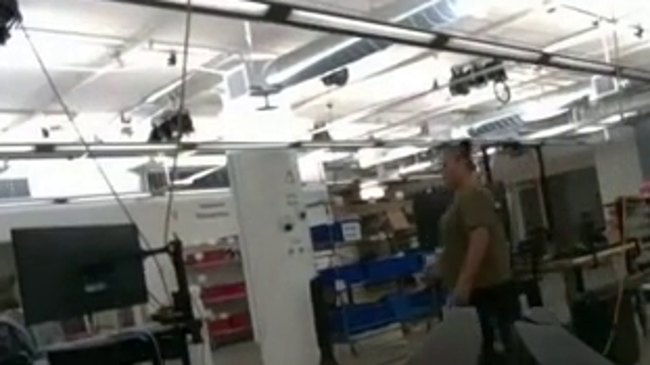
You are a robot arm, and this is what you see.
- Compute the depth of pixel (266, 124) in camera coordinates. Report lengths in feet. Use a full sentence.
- Pixel (266, 124) has a depth from the camera of 17 ft.
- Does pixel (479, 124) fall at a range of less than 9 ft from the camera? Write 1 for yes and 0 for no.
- 0
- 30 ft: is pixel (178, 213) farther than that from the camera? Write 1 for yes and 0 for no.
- 0
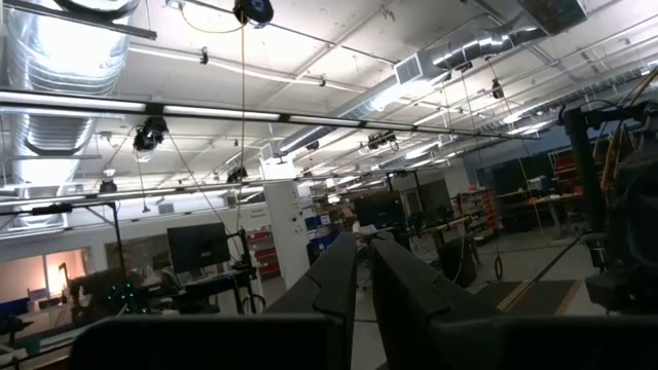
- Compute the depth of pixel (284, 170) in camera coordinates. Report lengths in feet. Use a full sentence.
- Pixel (284, 170) has a depth from the camera of 16 ft.
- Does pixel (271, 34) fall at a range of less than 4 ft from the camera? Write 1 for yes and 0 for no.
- 0
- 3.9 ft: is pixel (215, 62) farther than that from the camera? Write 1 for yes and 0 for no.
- 1
